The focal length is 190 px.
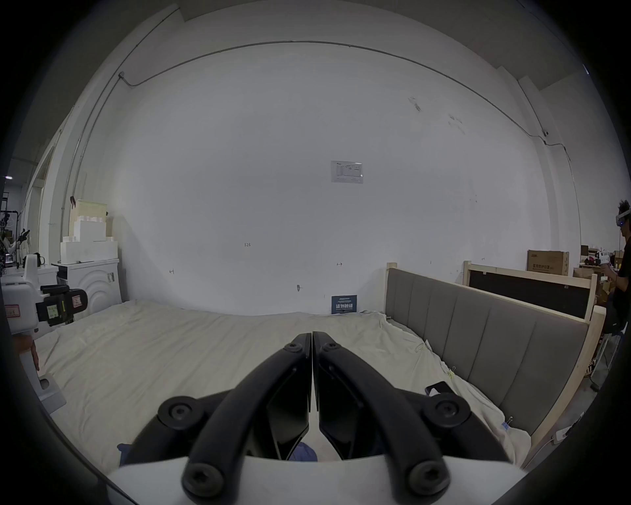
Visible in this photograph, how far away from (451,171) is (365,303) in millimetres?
1356

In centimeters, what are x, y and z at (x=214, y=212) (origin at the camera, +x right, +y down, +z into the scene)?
(-70.3, -28.2, 115.0)

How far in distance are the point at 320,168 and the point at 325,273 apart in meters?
0.709

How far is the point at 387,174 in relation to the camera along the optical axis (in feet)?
4.001

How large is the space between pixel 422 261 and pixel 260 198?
124.6 centimetres

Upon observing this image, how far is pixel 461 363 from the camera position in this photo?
1.358 feet

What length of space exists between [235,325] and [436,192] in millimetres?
1706

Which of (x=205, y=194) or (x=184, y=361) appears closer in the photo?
(x=184, y=361)

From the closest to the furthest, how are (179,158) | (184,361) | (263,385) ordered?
1. (263,385)
2. (184,361)
3. (179,158)

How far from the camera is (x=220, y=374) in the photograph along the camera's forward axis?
1.656 feet

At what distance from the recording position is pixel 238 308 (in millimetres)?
1180

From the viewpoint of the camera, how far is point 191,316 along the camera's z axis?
984 millimetres

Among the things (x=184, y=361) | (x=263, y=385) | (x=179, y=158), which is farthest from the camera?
(x=179, y=158)

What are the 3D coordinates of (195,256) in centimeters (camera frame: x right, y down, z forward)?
(-85.5, 2.7, 115.0)

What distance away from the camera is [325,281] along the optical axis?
1218 mm

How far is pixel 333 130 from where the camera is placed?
46.41 inches

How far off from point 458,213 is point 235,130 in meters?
1.920

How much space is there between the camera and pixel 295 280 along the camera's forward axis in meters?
1.204

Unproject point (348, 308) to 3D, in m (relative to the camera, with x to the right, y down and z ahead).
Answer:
(0.224, 0.381, 1.234)

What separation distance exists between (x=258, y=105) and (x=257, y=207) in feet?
2.866

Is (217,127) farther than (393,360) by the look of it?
Yes

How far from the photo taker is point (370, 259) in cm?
123.3

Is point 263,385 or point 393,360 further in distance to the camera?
point 393,360
